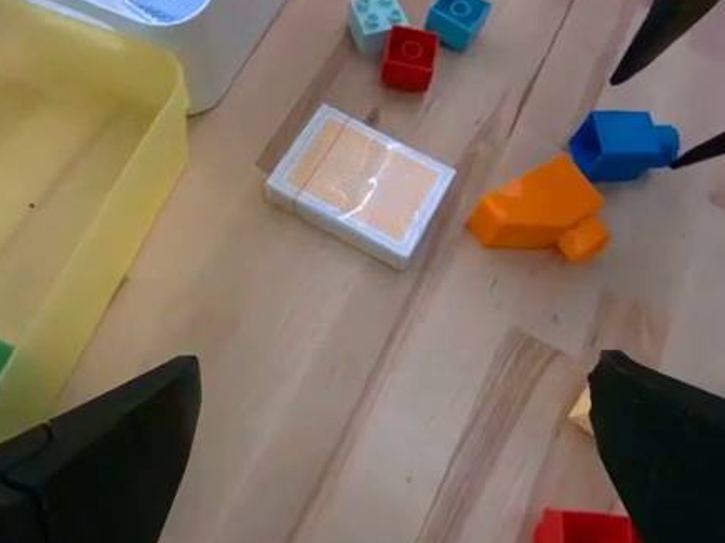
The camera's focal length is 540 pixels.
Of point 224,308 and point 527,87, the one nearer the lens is point 224,308.
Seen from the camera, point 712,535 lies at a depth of 0.08 metres.
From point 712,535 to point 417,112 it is 0.31 metres.
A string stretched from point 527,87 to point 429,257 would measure 0.15 metres.
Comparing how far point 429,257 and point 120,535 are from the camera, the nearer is point 120,535.
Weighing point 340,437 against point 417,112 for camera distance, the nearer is point 340,437.
